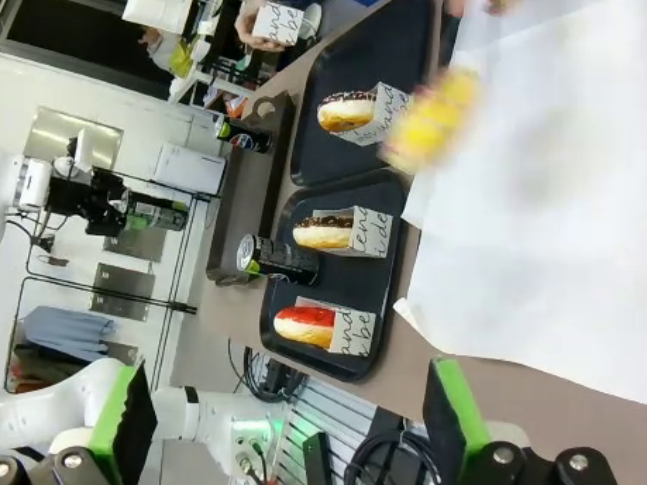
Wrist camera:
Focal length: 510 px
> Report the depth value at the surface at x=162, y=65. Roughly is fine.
The camera is 3.7 m from the surface at x=162, y=65.
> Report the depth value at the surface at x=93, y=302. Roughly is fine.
The camera is 3.9 m from the surface at x=93, y=302.
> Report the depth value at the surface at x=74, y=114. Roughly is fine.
The camera is 3.9 m from the surface at x=74, y=114.
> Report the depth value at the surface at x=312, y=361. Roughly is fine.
The camera is 0.7 m from the surface at x=312, y=361.
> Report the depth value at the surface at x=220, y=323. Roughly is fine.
The camera is 1.1 m from the surface at x=220, y=323.
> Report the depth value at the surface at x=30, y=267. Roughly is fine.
The camera is 3.7 m from the surface at x=30, y=267.
